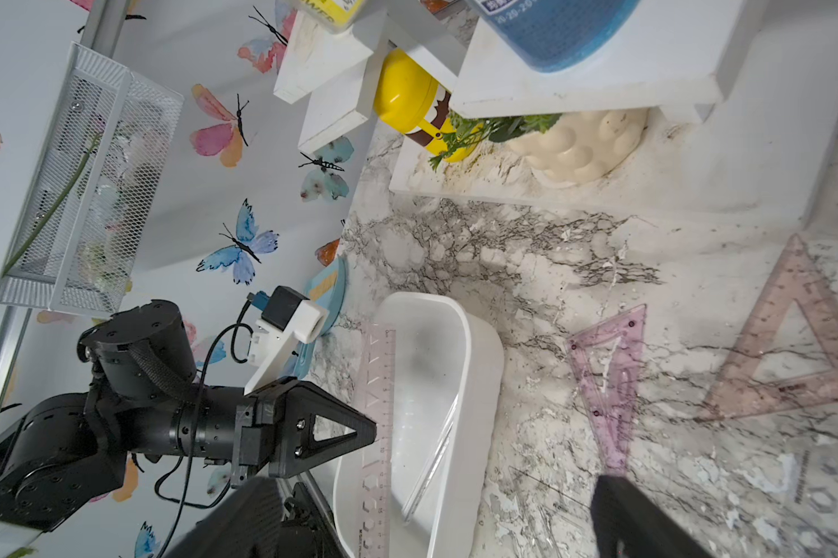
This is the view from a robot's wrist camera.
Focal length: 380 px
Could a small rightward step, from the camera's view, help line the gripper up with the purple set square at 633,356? Yes
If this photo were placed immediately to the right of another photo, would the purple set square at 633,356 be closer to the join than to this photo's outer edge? No
